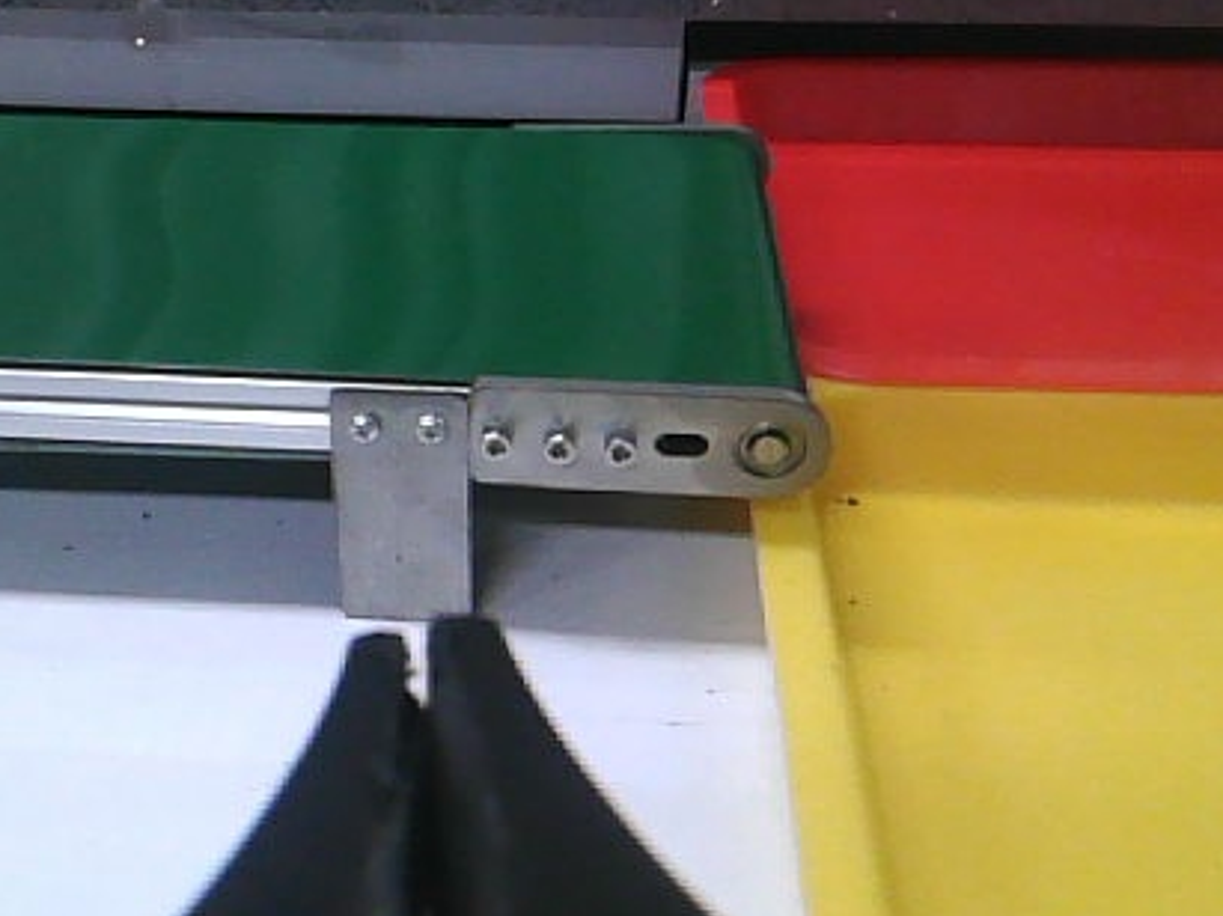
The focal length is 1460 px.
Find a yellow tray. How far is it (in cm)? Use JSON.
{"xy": [1069, 620], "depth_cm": 36.1}
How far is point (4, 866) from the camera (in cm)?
31.1
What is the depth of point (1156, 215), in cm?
55.1
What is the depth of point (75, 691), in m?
0.36
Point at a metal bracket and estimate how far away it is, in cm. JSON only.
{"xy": [403, 492], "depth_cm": 35.1}
